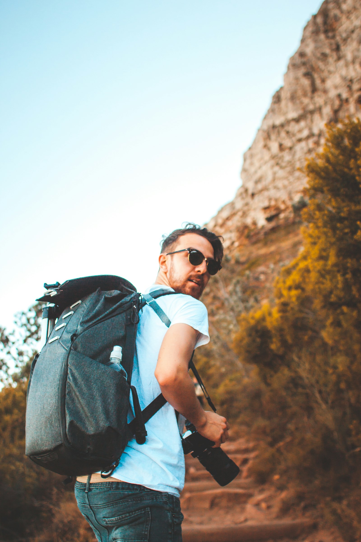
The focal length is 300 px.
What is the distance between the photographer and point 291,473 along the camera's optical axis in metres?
6.31

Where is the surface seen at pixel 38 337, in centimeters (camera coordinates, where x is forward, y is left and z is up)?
(874, 409, -190)

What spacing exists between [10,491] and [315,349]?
8157 mm

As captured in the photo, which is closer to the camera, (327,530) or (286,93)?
(327,530)

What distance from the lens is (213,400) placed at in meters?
13.5

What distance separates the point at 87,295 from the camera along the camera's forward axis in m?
1.29

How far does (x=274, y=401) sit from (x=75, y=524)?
6.75 meters

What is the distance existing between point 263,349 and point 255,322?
1.03 meters

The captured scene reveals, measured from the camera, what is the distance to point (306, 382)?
7.80m

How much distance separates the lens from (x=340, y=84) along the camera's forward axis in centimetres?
3866

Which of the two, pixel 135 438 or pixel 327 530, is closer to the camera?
pixel 135 438

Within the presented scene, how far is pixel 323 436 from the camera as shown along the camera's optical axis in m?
6.34

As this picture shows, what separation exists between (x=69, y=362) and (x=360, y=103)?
43.8 m

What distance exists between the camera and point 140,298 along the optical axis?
52.1 inches

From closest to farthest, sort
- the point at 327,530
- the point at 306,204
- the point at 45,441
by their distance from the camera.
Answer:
the point at 45,441
the point at 327,530
the point at 306,204

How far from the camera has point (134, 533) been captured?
98cm

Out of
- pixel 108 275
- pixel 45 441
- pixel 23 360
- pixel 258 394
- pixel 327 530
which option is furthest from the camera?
pixel 258 394

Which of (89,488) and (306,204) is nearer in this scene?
(89,488)

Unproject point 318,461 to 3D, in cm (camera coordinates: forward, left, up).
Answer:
(608, -275, -381)

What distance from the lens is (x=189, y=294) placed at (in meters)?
1.60

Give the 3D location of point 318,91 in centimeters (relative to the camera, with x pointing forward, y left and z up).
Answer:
(4378, -1988, 2582)

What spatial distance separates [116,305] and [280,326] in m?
10.5

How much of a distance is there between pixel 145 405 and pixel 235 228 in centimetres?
4665
